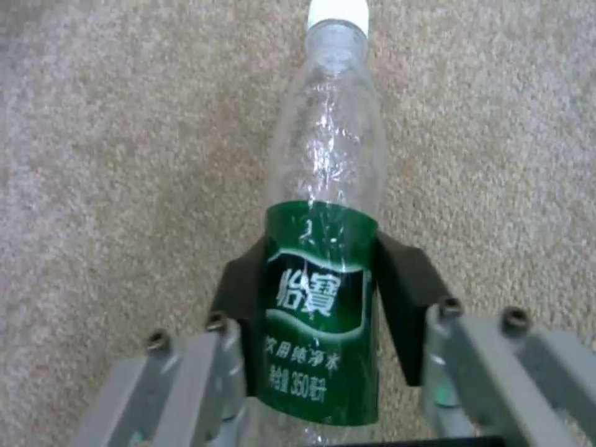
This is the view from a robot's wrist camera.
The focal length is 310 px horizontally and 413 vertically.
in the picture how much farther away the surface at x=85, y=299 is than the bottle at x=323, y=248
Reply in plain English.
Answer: Just about 4 centimetres.
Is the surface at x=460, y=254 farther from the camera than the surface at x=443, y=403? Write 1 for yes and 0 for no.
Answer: 1
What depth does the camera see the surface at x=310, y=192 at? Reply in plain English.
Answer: Roughly 12 centimetres from the viewpoint.
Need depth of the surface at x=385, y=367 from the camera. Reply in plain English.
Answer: The camera is 15 centimetres from the surface at x=385, y=367.
